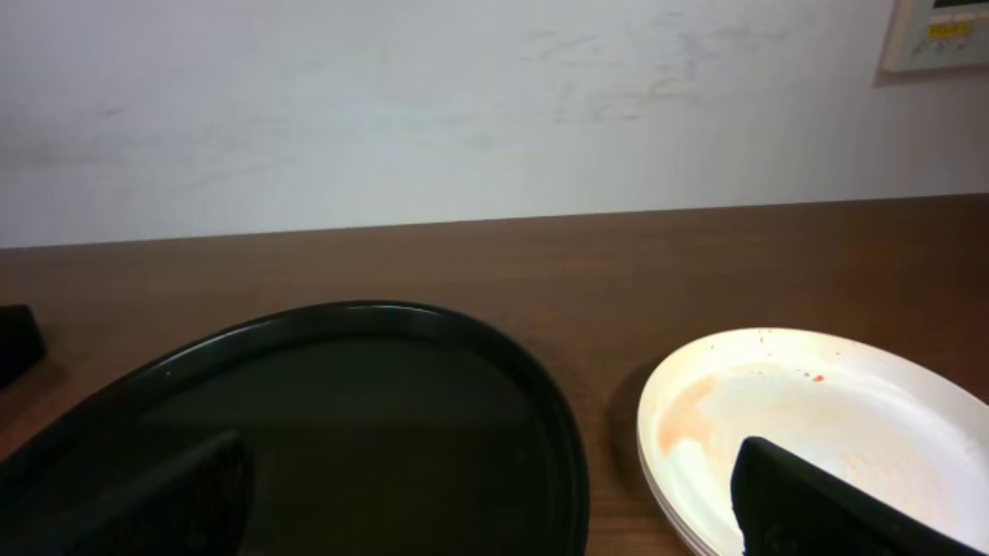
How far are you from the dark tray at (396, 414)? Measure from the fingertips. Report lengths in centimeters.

roughly 26.8 cm

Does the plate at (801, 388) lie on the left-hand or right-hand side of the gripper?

Right for the plate at (801, 388).

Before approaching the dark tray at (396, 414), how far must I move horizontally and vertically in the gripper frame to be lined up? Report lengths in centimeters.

It's 6.6 cm left and 16.0 cm down in the gripper's frame.

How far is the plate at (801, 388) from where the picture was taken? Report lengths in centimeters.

The depth is 32.7 cm.

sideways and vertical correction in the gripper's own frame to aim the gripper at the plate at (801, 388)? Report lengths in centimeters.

Aligning the claw with the plate at (801, 388) in the tool frame takes 20.3 cm right and 13.2 cm down.

